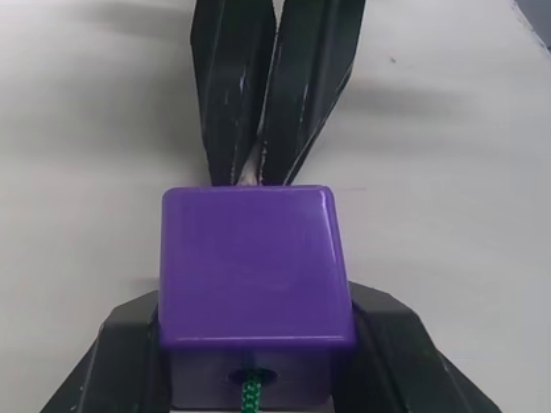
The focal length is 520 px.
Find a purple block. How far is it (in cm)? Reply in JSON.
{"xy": [253, 269], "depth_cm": 8.0}
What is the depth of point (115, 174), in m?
0.130
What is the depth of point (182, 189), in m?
0.088
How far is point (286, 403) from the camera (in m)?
0.090
